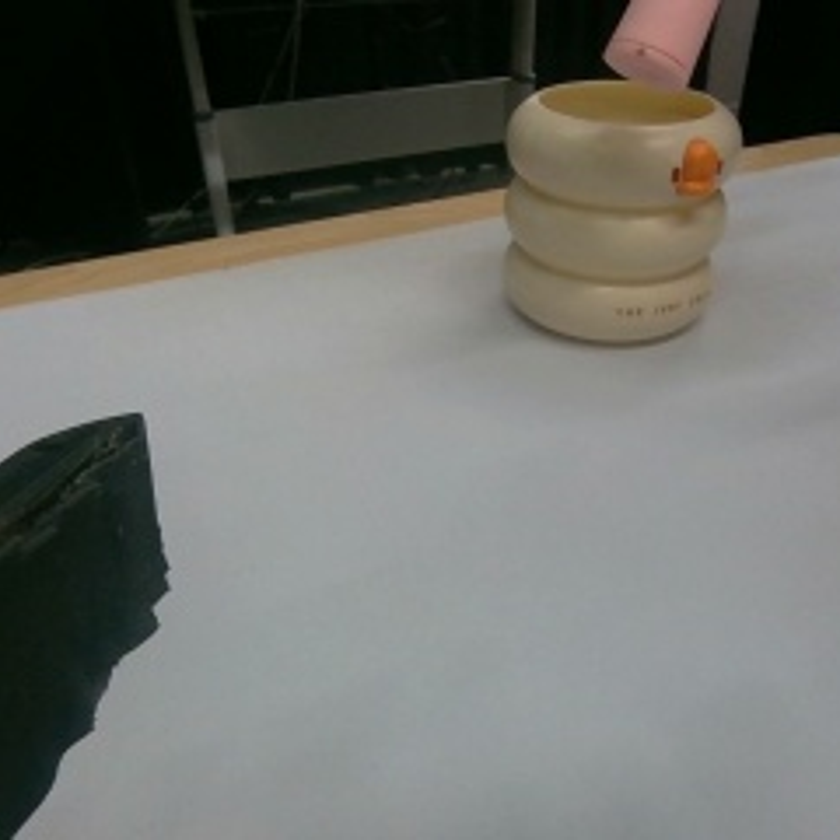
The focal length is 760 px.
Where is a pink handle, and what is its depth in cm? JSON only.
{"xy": [652, 54], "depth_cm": 24.9}
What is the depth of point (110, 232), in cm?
168.5
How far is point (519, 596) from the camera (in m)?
0.237
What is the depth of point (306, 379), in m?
0.338
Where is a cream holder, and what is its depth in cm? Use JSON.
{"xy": [621, 148], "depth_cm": 30.5}
